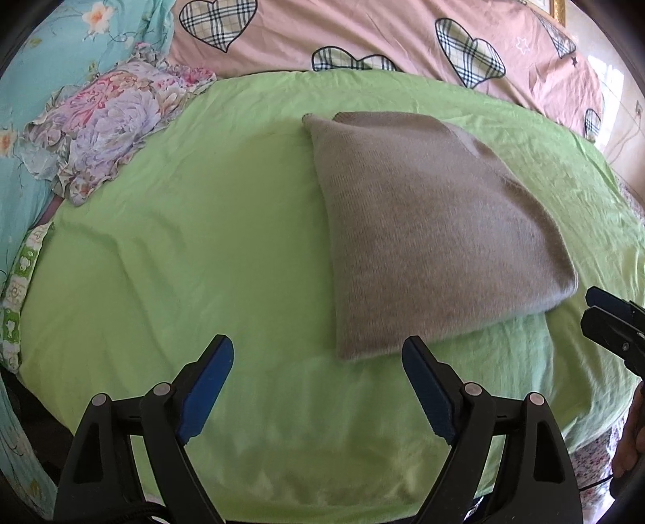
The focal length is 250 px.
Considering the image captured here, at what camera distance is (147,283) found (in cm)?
17.8

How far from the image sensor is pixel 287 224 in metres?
0.216

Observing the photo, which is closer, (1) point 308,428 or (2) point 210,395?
(2) point 210,395

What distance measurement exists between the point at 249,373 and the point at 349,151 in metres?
0.185

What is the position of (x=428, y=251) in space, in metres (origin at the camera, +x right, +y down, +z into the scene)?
(0.071, -0.012, 0.147)

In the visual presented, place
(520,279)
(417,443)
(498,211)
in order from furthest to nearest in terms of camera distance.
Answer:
(498,211)
(520,279)
(417,443)

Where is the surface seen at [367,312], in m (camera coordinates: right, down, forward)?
(0.029, 0.024, 0.140)

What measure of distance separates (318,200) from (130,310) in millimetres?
201

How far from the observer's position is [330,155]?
0.199 metres

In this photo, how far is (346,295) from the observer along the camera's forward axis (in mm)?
148

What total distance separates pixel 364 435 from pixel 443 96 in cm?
61.0

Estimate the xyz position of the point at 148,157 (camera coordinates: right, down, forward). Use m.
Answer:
(-0.283, -0.189, 0.314)

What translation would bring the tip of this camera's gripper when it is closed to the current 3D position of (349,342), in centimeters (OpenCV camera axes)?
(1.9, 0.7, 0.8)

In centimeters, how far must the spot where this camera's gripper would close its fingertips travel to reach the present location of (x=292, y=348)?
3.3

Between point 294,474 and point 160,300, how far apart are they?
161 millimetres

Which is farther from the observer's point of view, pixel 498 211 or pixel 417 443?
pixel 498 211

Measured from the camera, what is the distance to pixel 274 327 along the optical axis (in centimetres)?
16.3

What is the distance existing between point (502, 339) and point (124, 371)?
0.294 meters

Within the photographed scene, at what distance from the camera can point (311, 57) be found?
1.366 feet

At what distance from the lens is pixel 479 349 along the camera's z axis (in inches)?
5.84

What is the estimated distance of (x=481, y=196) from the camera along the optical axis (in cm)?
17.1

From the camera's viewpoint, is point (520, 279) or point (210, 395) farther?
point (520, 279)

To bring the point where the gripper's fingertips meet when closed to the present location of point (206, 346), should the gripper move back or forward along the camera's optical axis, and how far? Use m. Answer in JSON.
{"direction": "forward", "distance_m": 0.023}

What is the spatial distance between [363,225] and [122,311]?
0.206 m

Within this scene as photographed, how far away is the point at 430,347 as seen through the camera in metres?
0.151

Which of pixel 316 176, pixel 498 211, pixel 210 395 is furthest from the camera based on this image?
pixel 316 176

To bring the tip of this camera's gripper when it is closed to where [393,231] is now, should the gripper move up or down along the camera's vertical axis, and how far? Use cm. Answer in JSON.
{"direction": "up", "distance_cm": 5.9}
